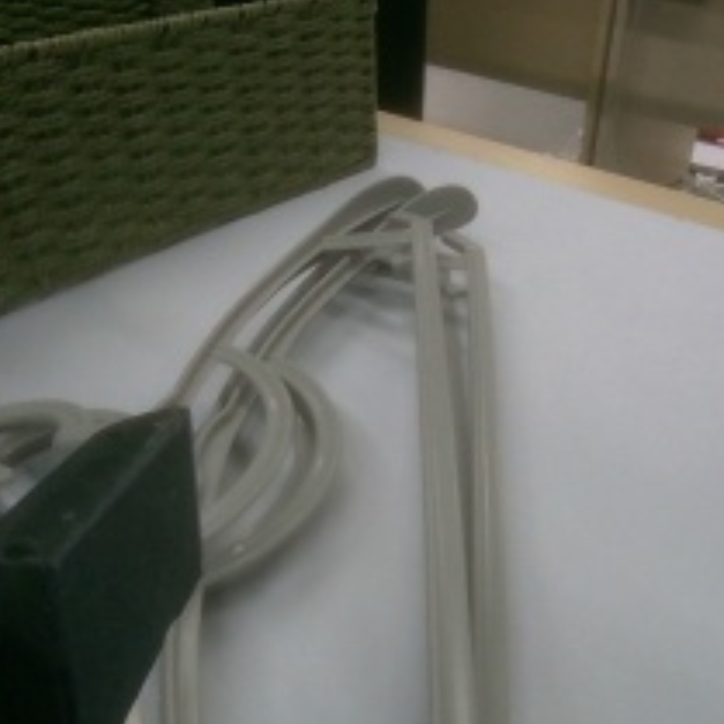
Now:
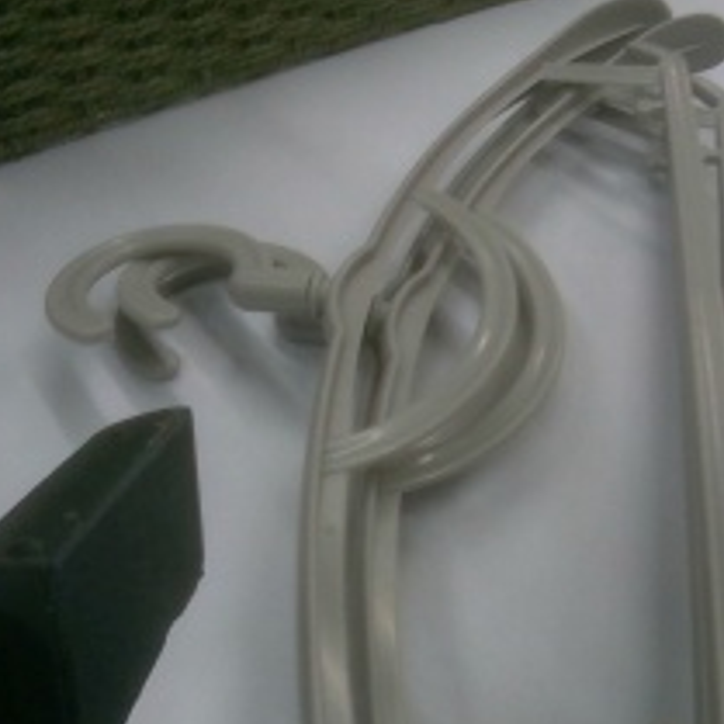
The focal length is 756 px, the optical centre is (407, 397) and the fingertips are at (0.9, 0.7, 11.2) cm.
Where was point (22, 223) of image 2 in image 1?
out of view
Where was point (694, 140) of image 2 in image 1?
[441, 280]
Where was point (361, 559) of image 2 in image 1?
[171, 645]
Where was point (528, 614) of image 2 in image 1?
[325, 673]
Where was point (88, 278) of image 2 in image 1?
out of view
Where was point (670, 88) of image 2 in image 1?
[416, 244]
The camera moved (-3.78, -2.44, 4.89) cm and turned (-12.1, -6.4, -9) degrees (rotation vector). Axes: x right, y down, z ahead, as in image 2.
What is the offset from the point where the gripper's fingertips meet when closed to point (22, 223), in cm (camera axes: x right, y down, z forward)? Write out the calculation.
Same point in image 1: out of view, so can't triangulate
Depth by eye ~ 28.1 cm
Right of the camera = (x - centre x) * depth / focal length = (22 - 407) * 28.1 / 756 = -14.3 cm
Down from the camera = (y - centre y) * depth / focal length = (223 - 397) * 28.1 / 756 = -6.5 cm
From the fingertips = (right, down, depth) - fingertips = (-14.3, -6.5, 28.1) - (0.9, 0.7, 11.2) = (-15.2, -7.2, 16.9) cm
If I closed now, would that point be between the fingertips? no
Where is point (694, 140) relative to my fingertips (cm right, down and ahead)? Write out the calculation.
Same point in image 1: (441, 280)
Lens distortion: small
Without the rotation = (441, 280) rotated by (12.1, 6.4, 9) degrees = (563, 120)
Disparity in x = 563 - 694 = -131 px
Pixels from centre = 563 - 407 = 156 px
Depth = (focal length * move right - pixels from centre * move ahead) / disparity = (756 * (-3.78) - 156 * 4.89) / (-131) = (-2857.68 - 762.84) / (-131) = -3620.52 / (-131) = 27.6 cm
Right of the camera ~ 10.6 cm
Down from the camera ~ -9.5 cm
From the fingertips = (right, down, depth) - fingertips = (10.6, -9.5, 27.6) - (0.9, 0.7, 11.2) = (9.7, -10.2, 16.4) cm
If I closed now, would that point be between the fingertips? no
